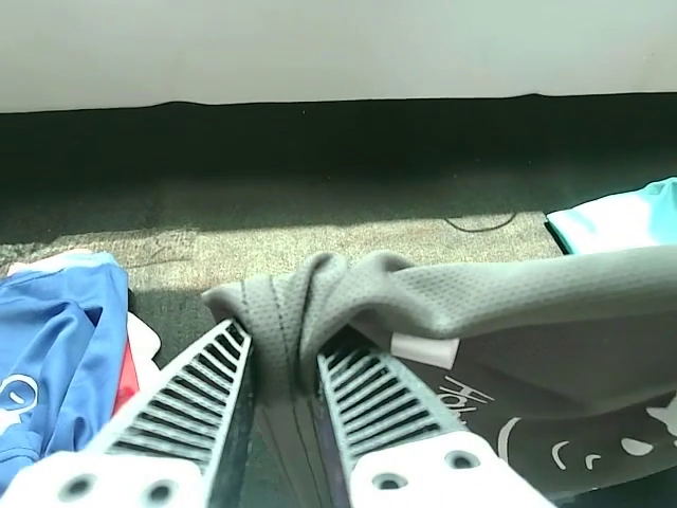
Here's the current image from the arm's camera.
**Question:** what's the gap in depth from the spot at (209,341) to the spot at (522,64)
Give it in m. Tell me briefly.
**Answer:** About 0.430 m.

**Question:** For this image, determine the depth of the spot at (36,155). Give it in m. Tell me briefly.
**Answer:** Roughly 0.519 m from the viewpoint.

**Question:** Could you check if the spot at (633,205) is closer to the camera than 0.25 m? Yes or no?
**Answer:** no

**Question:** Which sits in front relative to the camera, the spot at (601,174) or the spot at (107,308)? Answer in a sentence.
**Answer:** The spot at (107,308) is closer to the camera.

